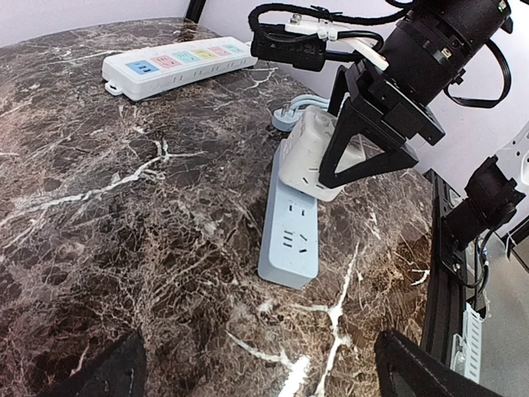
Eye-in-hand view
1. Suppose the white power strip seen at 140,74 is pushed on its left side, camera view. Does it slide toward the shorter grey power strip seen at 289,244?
Yes.
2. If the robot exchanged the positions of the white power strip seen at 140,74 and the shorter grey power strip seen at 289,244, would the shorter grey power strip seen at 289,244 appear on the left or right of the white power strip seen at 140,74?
Left.
